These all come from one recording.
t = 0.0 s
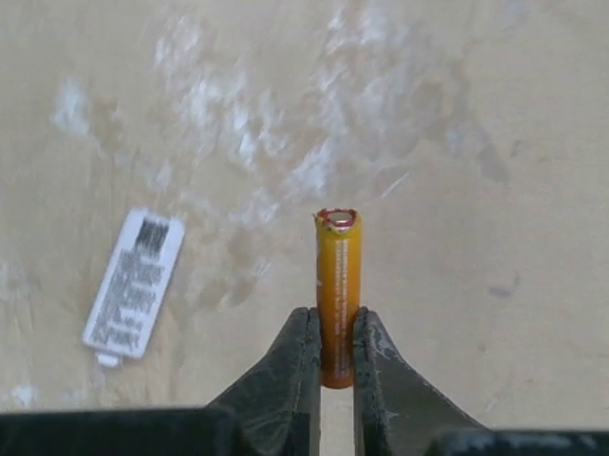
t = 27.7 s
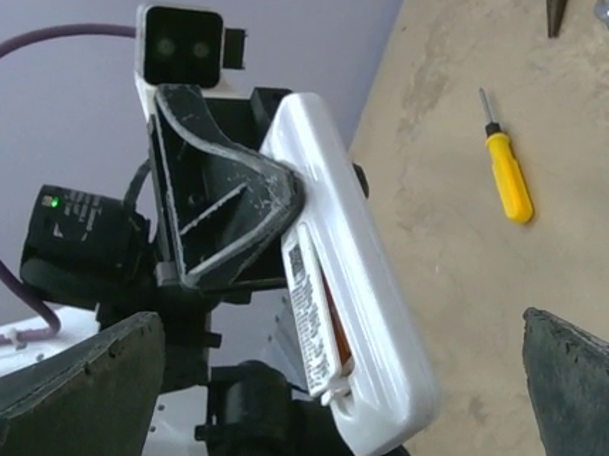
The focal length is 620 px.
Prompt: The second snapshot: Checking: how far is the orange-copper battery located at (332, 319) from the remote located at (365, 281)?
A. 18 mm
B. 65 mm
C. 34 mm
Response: A.

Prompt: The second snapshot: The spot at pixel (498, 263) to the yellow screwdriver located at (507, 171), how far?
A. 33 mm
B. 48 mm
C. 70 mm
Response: C.

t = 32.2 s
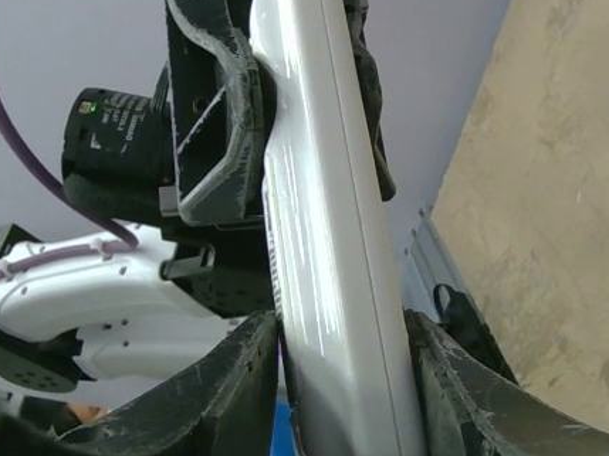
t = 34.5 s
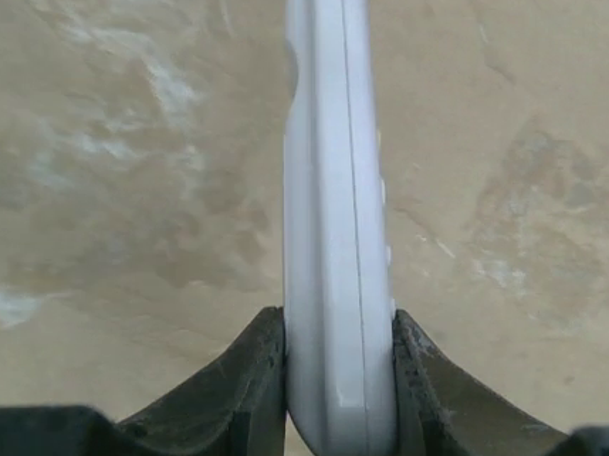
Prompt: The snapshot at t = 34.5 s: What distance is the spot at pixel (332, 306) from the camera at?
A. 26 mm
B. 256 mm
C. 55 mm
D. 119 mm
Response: D.

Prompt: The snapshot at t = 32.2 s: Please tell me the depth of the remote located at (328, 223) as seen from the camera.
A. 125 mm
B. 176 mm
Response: A.

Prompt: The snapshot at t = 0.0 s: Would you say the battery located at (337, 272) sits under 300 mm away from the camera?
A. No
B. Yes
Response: B.

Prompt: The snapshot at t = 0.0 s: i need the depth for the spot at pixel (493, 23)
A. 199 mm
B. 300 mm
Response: B.

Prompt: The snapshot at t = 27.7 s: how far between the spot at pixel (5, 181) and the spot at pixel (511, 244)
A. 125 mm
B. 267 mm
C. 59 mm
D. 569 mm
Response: D.

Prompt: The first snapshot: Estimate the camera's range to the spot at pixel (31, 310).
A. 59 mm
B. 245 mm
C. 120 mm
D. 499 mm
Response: B.

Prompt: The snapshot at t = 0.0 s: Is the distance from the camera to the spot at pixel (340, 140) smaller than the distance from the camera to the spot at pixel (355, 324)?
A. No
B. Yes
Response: A.

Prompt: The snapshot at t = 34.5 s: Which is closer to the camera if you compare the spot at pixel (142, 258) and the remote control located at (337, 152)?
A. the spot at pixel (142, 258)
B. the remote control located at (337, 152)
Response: B.

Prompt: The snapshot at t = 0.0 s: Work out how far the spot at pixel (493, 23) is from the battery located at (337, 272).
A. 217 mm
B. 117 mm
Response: A.

